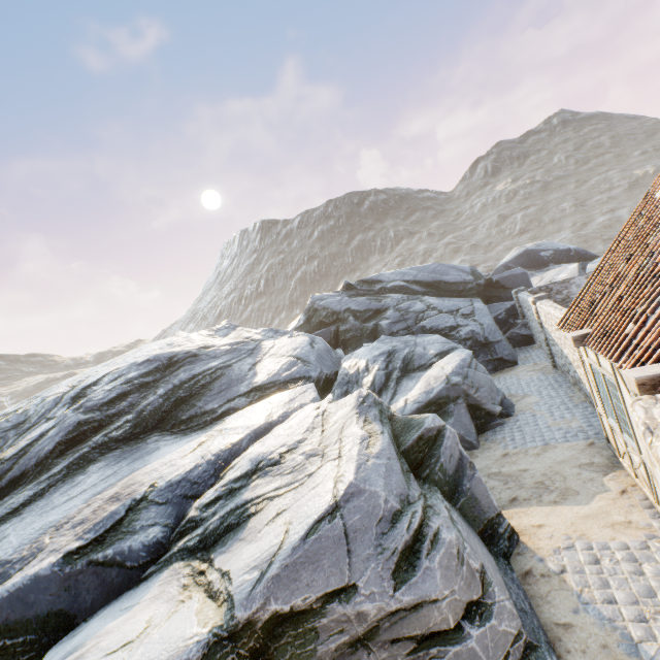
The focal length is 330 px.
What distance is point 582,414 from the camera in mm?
9906

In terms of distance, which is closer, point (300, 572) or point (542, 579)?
point (300, 572)

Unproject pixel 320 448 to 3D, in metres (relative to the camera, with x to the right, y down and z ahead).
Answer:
(-0.18, 2.11, 5.90)

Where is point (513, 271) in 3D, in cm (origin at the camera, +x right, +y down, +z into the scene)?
(1213, -386, 2188)

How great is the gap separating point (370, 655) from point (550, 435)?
811 cm

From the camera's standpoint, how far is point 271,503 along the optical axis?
17.5 ft

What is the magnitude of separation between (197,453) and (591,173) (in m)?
95.4

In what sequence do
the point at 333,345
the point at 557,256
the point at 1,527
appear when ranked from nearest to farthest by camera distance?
the point at 1,527
the point at 333,345
the point at 557,256

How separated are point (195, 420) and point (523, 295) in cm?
1735

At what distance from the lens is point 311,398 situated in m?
10.2

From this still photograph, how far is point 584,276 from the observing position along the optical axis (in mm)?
18266

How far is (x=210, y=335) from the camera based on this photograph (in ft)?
60.0

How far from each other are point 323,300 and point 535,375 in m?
12.9

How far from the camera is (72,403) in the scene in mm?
12398

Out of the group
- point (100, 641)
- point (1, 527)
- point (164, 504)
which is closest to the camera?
point (100, 641)

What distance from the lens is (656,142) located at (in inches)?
2872

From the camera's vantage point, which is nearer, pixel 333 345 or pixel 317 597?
pixel 317 597

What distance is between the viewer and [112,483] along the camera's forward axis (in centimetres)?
817

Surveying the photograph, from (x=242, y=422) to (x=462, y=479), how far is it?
618cm

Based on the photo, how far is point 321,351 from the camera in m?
15.2

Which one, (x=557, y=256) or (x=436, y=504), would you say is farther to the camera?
(x=557, y=256)

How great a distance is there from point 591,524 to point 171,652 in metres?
7.01

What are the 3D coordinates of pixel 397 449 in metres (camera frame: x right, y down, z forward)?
(1.18, 2.08, 5.75)
